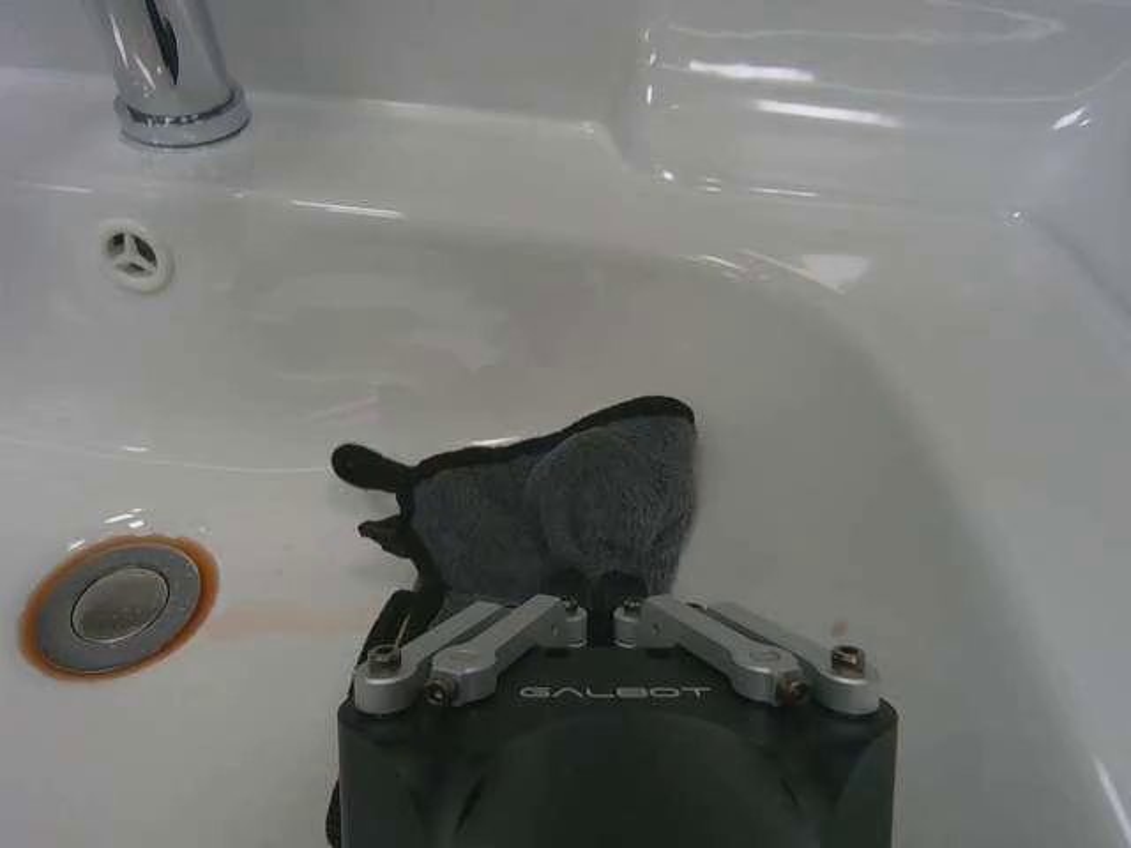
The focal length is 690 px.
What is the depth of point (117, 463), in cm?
31.1
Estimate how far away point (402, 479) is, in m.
0.254
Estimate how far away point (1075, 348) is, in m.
0.237
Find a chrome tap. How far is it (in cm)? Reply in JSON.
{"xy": [166, 69], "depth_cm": 26.7}
